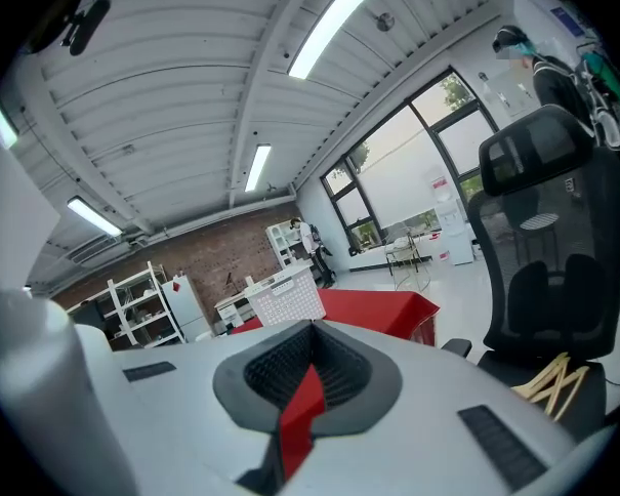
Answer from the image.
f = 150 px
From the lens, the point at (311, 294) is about 56.7 cm away.
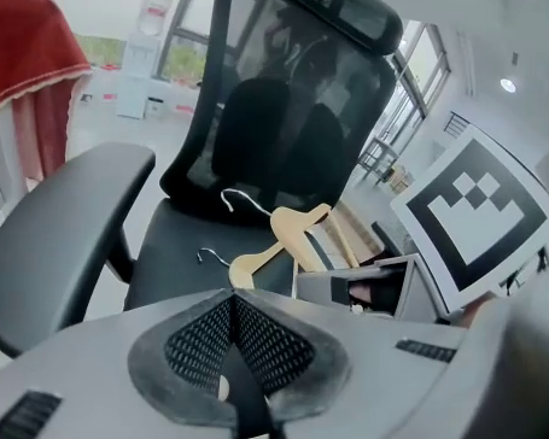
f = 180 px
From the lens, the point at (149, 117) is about 151.8 cm away.
